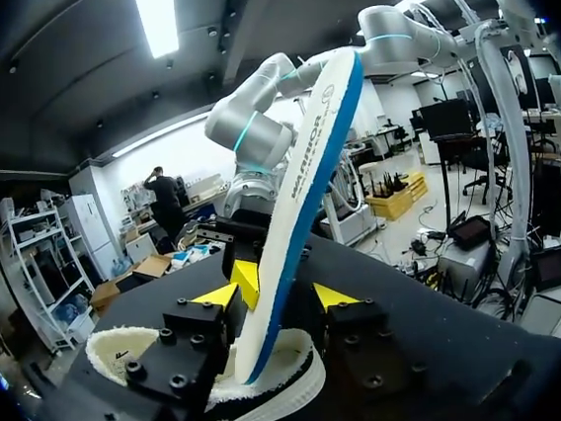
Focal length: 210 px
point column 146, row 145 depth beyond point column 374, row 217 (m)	2.16
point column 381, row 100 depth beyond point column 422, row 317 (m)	5.42
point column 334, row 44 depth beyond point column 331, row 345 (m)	3.74
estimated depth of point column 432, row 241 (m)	1.35
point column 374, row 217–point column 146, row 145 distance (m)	4.85
